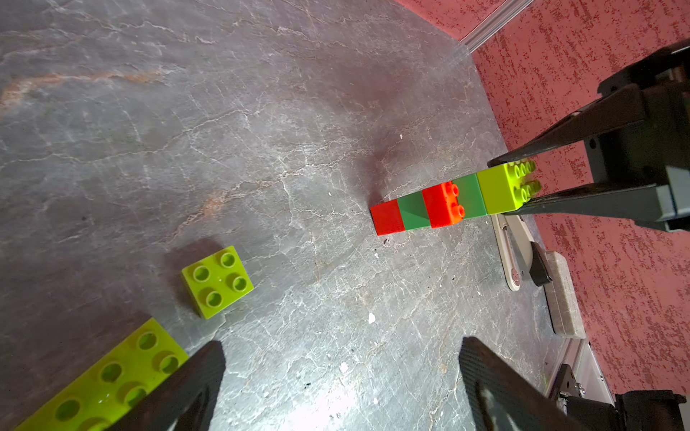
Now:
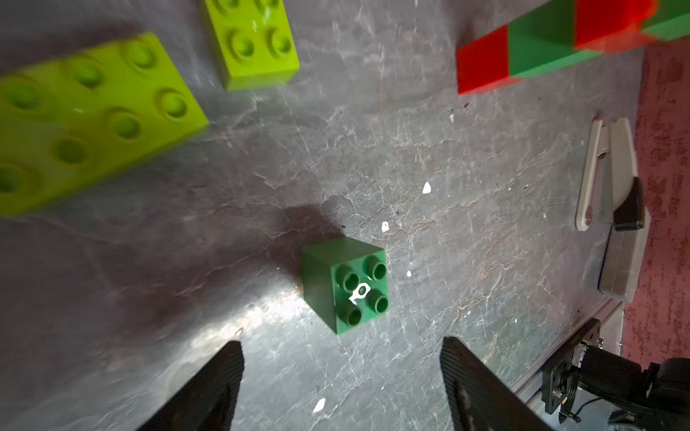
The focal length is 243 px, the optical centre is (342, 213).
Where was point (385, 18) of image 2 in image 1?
[310, 214]
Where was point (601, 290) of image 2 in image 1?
[557, 333]
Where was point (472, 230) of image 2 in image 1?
[420, 335]
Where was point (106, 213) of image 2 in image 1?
out of view
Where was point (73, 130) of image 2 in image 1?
[98, 416]
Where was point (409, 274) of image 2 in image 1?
[375, 401]
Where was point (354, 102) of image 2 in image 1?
[299, 280]
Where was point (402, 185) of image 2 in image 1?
[350, 325]
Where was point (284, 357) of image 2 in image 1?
out of view
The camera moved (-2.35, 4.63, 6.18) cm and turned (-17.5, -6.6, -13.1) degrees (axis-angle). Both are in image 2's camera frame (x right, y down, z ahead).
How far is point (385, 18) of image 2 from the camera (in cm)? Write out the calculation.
Match in image 1: (310, 214)
Lens distortion: small, but non-square pixels can throw off triangulation
Depth ≈ 15.6 cm
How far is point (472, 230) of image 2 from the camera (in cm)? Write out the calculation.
Match in image 1: (420, 335)
Lens distortion: small, but non-square pixels can throw off triangulation
Depth ≈ 22.5 cm
